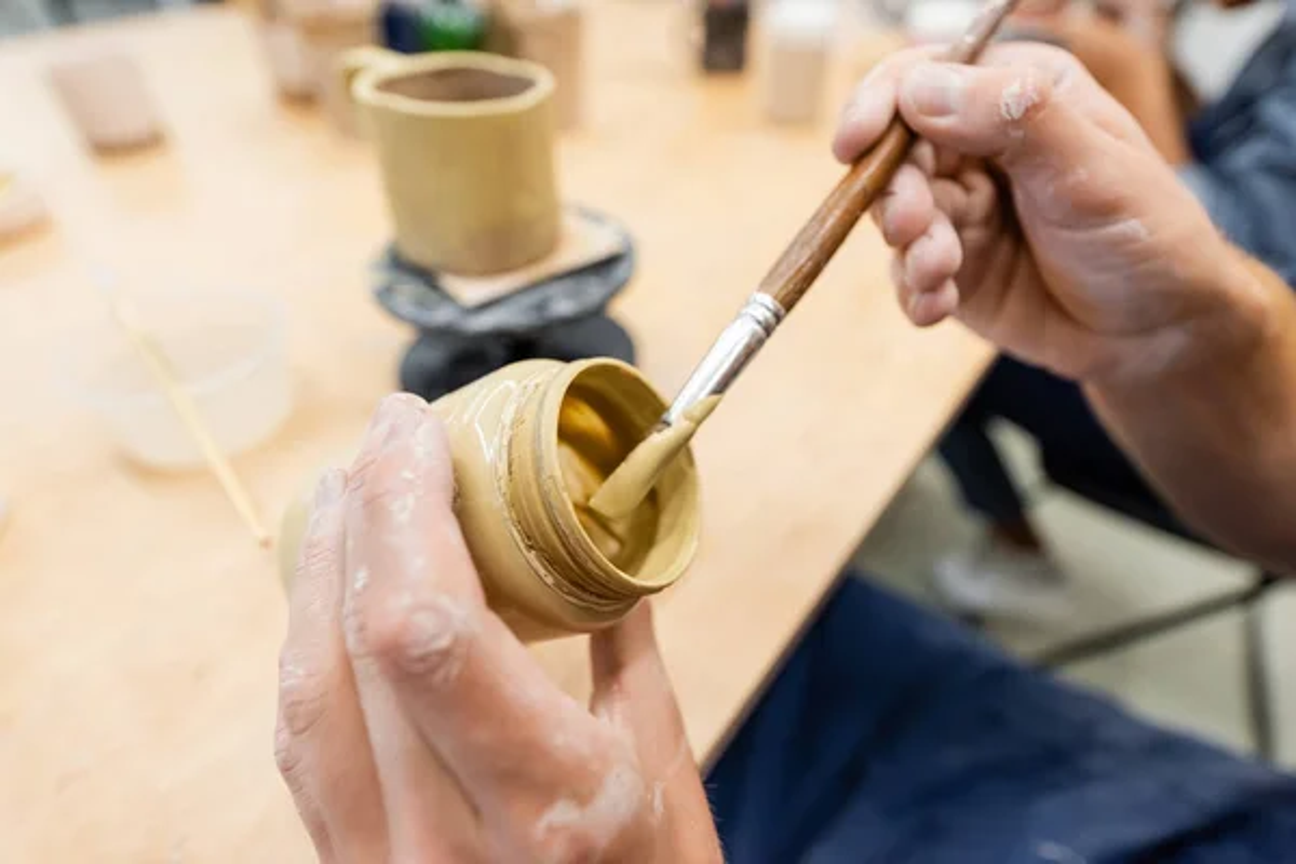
Q1. What's the z-distance of the small glass jar at (549,489) from the camera?
A1. 0.30 m.

Q2. Estimate the distance between the camera and the blurred ceramic cup at (461,156).
A2. 0.44 m.

Q3. Guess how far the point at (891,679) is from the lens.
A3. 0.50 m.

Q4. Depth of the point at (385,642) from the viewer?
A4. 0.27 m.

Q5. Where along the depth axis is the point at (260,513), counting from the camera?
A5. 0.43 m.

Q6. What's the range from the camera to the point at (186,210)?
A6. 0.64 m.

Q7. Tell me the distance between the small glass jar at (549,489) and the blurred ceramic cup at (461,156).
A7. 0.20 m.

Q8. The point at (385,642) is how far from the point at (891,679)?
A8. 0.30 m.

